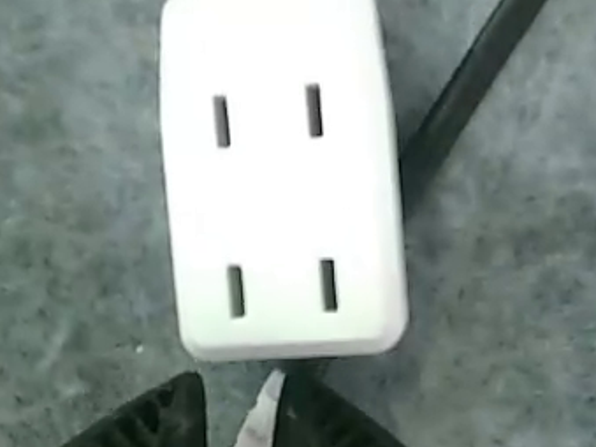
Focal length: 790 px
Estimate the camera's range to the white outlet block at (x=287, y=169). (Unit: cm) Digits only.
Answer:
10.1
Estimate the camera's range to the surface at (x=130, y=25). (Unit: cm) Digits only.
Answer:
12.2
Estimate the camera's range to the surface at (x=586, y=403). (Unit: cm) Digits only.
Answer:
12.5
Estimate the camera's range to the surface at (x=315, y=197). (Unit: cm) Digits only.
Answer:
10.1
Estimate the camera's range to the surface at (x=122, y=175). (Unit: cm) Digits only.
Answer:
12.6
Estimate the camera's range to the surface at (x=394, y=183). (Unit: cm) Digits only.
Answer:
10.2
